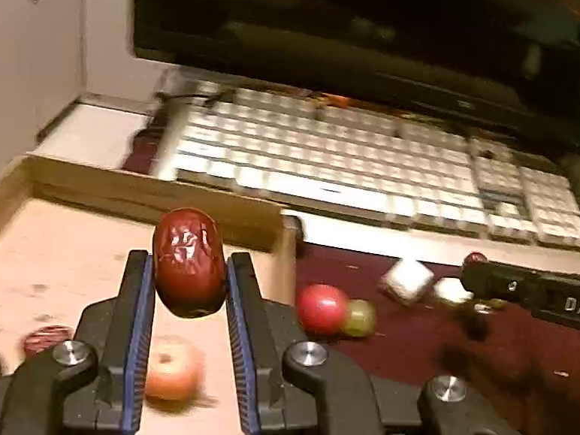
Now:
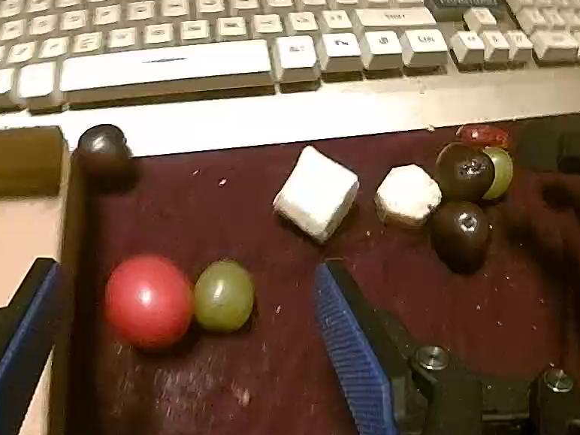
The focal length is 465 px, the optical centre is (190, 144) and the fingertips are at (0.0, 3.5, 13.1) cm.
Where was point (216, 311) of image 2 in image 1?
[356, 323]
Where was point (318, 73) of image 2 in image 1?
[411, 221]
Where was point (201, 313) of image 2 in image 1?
[347, 323]
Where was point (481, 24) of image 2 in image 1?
[507, 213]
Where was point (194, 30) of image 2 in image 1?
[348, 178]
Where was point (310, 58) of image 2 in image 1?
[410, 211]
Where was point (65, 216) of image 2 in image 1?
[289, 256]
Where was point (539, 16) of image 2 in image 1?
[544, 214]
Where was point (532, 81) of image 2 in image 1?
[531, 253]
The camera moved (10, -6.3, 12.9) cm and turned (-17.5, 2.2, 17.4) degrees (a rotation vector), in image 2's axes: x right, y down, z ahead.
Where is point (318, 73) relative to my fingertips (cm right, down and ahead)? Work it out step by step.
Match in image 1: (411, 221)
Lens distortion: too large to triangulate
Depth: about 21.8 cm
Right of the camera: about 6.2 cm
Down from the camera: about -3.5 cm
From the fingertips = (right, down, depth) - fingertips = (6.2, -3.5, 21.8) - (0.0, 3.5, 13.1) = (6.2, -7.0, 8.7) cm
Is that point where the fingertips would close? no
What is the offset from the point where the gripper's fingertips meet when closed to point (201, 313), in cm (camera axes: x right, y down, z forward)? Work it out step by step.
Match in image 1: (347, 323)
Lens distortion: large, but it has little effect on this depth
Without the rotation = (347, 323) rotated by (17.5, -2.2, -17.4) degrees = (343, 126)
Disparity in y = 126 - 313 = -187 px
Pixels from centre = 126 - 144 = -18 px
Depth = (focal length * move down - pixels from centre * move ahead) / disparity = (465 * (-6.3) - (-18) * 12.9) / (-187) = (-2929.5 - (-232.2)) / (-187) = -2697.3 / (-187) = 14.4 cm
Right of the camera: about 0.4 cm
Down from the camera: about 5.5 cm
From the fingertips = (right, down, depth) - fingertips = (0.4, 5.5, 14.4) - (0.0, 3.5, 13.1) = (0.4, 2.0, 1.3) cm
Is that point where the fingertips would close? no
